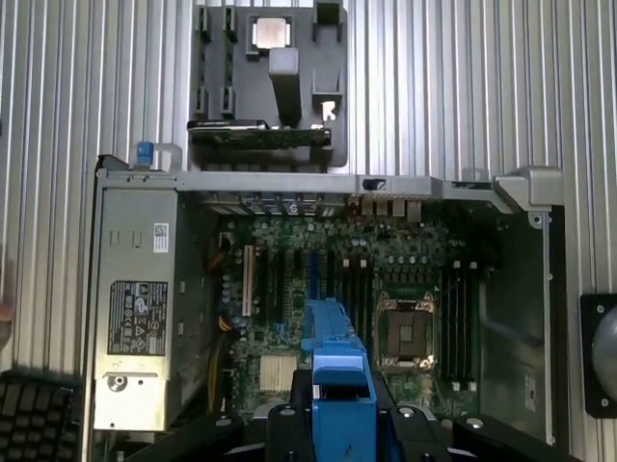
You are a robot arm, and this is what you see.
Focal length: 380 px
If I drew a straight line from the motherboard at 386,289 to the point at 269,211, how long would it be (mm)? 174 mm
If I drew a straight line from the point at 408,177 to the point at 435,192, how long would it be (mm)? 29 mm
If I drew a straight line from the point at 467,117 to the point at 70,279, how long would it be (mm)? 568 mm
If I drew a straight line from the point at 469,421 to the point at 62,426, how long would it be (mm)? 526 mm
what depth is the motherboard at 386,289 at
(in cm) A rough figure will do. 47 cm
